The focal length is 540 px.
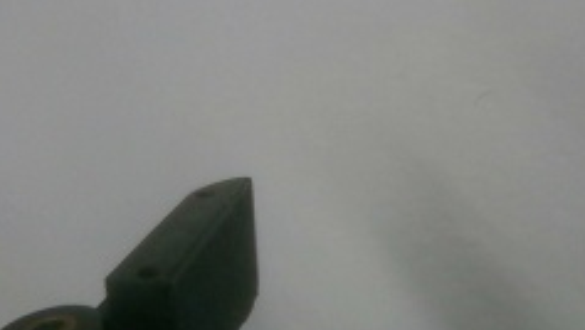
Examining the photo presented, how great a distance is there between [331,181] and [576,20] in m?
0.096

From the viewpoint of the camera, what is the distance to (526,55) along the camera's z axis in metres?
0.165

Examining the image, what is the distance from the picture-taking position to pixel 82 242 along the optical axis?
0.184 metres

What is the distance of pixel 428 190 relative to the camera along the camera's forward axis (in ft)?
0.523

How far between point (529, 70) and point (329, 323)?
10.1cm

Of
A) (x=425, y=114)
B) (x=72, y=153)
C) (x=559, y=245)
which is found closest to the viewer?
(x=559, y=245)

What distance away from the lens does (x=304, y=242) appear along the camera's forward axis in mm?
165

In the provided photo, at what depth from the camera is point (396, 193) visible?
0.531ft

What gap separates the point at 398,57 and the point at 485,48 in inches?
1.13

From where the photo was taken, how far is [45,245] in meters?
0.187

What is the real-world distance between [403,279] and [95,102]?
0.123 m

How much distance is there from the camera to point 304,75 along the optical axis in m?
0.183

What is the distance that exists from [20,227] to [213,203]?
0.406 ft

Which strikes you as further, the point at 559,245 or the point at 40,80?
the point at 40,80

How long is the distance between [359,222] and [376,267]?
0.048ft

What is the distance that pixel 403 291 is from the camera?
0.500ft

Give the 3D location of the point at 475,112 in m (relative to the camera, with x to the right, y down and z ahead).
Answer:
(0.058, -0.017, 0.163)

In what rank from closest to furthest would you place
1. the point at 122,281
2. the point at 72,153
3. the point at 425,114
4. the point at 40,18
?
the point at 122,281, the point at 425,114, the point at 72,153, the point at 40,18

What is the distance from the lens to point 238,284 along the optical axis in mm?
94

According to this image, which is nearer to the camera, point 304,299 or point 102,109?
point 304,299

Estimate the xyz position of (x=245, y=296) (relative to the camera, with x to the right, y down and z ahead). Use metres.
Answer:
(-0.008, 0.024, 0.098)

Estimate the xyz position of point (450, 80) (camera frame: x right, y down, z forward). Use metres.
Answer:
(0.052, -0.028, 0.169)

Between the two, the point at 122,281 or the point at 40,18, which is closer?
the point at 122,281
